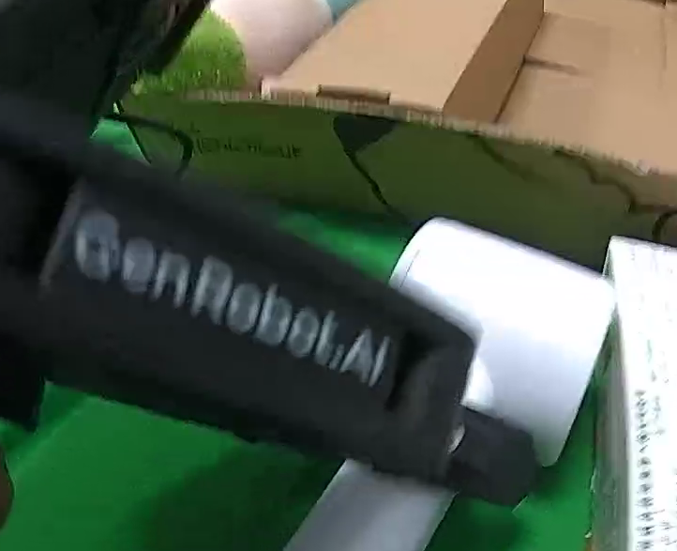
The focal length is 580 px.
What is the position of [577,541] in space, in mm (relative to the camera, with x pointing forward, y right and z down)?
(139, 68, 70)

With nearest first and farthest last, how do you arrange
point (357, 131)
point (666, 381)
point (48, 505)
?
1. point (666, 381)
2. point (48, 505)
3. point (357, 131)

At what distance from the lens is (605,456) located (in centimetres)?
14.2

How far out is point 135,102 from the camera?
0.278 meters

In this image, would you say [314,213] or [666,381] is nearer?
[666,381]

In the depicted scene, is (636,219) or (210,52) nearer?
(636,219)

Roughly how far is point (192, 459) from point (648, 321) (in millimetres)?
148

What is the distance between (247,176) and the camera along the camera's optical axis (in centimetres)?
29.2

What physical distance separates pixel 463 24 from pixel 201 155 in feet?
0.505

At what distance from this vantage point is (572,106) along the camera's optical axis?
31.1cm

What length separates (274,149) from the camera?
27.1cm

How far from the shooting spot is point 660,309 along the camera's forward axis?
15.5 centimetres

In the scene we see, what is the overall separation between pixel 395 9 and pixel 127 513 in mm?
285

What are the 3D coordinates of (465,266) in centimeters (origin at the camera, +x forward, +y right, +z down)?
(14.7, 3.2, -0.3)

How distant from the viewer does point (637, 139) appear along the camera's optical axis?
0.913 ft

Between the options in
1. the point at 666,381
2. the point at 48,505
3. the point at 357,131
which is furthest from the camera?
the point at 357,131

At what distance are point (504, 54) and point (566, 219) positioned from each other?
0.458 ft

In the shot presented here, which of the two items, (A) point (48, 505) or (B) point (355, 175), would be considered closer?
(A) point (48, 505)

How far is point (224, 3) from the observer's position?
0.849 ft

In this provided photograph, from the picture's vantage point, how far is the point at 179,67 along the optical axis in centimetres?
25.5

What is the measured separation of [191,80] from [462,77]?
123 mm

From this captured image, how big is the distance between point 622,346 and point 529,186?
0.095 metres

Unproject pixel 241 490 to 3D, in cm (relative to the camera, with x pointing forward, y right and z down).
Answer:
(16.7, -3.0, 6.5)
